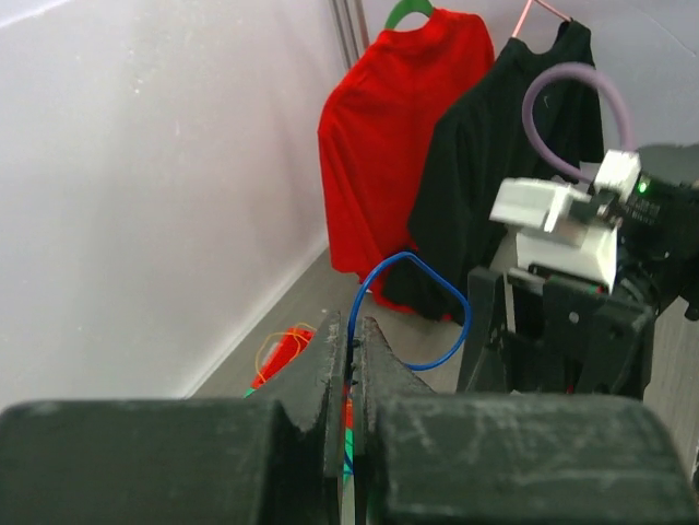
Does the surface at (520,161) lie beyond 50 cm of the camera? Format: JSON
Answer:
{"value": true}
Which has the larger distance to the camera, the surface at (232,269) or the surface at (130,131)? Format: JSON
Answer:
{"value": "surface at (232,269)"}
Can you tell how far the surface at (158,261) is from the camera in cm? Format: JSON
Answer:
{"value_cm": 74.0}
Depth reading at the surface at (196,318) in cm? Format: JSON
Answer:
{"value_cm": 82.5}
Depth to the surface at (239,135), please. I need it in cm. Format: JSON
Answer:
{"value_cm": 81.3}
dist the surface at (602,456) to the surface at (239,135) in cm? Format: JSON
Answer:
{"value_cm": 84.0}
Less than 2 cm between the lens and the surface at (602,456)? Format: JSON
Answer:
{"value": false}
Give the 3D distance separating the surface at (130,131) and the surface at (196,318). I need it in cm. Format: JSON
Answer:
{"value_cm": 32.8}
